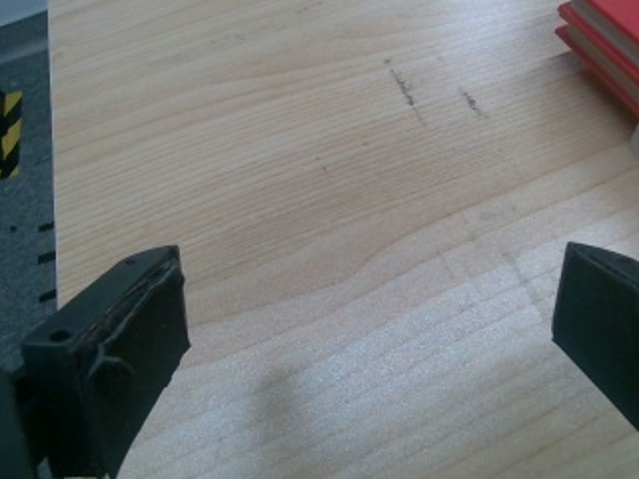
1. Estimate the distance between the camera and the spot at pixel column 434, row 74. Answer in meters. Number only.
0.179
2. Depth of the spot at pixel column 344, row 74 minus depth of the spot at pixel column 492, row 124, in meters? Number only.
0.025
3. How distant is the spot at pixel column 214, row 338 from the spot at pixel column 492, row 124, in meters? Number only.
0.126
4. In terms of depth, which comes first from the camera: the spot at pixel column 214, row 338 or the spot at pixel column 376, row 448?
spot at pixel column 376, row 448
5. Checking: how far is the spot at pixel column 502, row 180 from the spot at pixel column 434, row 74, in meters? Number only.
0.058
6. Give me the depth of the spot at pixel column 524, row 160. Answer in meters. Number only.
0.152
7. Estimate how far from the lens the spot at pixel column 502, row 180 is. Answer in meters. Number only.
0.149
8. Between the spot at pixel column 376, row 448 and the spot at pixel column 344, row 74, how far is it, in meters? Number only.
0.146
